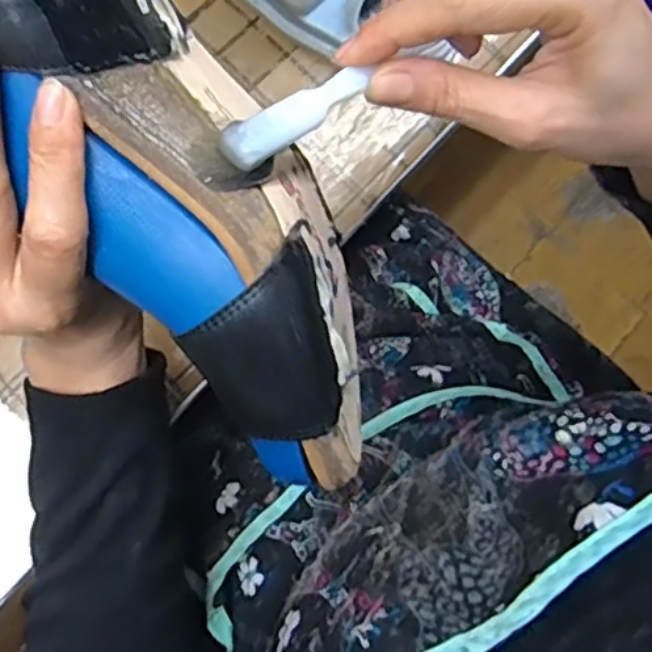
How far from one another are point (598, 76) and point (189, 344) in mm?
151

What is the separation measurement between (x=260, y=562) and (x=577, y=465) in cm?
19.6

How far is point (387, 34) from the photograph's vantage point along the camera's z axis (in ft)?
0.723

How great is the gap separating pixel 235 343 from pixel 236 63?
0.276 meters

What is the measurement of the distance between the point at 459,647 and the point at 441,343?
269mm

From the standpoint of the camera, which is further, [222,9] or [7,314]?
[222,9]

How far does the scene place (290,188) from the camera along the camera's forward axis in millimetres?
240

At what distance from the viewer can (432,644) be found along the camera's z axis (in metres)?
0.234

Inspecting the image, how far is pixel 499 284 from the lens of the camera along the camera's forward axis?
0.517 m

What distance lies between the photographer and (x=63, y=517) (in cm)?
33.4

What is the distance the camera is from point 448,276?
1.689 feet

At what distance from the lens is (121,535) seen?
12.89 inches

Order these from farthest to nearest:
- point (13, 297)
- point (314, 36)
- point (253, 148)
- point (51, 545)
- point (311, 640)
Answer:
point (314, 36), point (51, 545), point (311, 640), point (13, 297), point (253, 148)

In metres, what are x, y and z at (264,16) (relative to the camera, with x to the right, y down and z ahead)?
(-0.040, -0.198, 0.439)

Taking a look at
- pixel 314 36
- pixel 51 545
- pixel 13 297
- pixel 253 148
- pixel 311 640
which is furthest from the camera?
pixel 314 36

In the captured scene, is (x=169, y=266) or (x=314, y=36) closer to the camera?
(x=169, y=266)

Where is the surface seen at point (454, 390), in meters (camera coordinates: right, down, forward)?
(0.070, 0.031, 0.432)

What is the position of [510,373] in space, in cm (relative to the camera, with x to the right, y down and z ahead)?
(10.8, 2.3, 45.8)

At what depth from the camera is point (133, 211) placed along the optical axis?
21.4 centimetres

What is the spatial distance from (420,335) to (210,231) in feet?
0.977

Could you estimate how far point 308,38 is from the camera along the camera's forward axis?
1.412ft

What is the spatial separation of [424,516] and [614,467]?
6.6 centimetres

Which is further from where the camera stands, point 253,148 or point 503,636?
point 503,636
